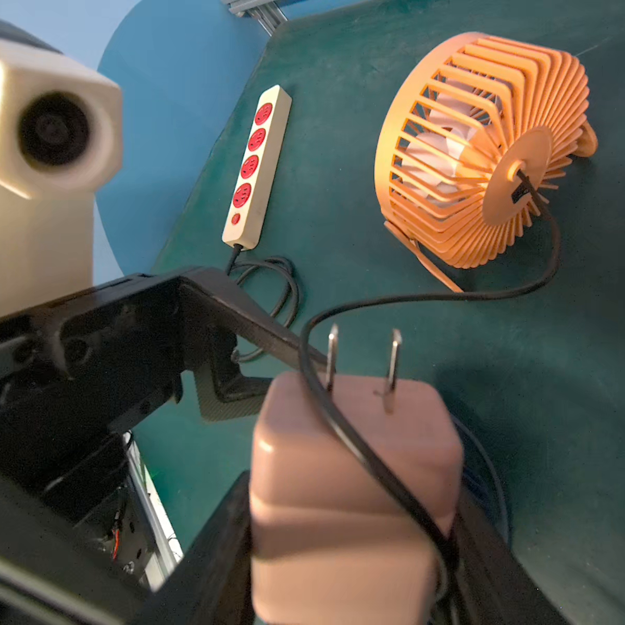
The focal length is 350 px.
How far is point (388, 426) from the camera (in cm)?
7.4
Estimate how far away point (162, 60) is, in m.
0.61
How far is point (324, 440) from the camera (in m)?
0.07
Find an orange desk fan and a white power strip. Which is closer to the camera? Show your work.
Orange desk fan: at (486, 115), depth ~ 19.9 cm
White power strip: at (253, 187), depth ~ 50.7 cm
Compare the depths: 19.9 < 50.7
Closer: orange desk fan
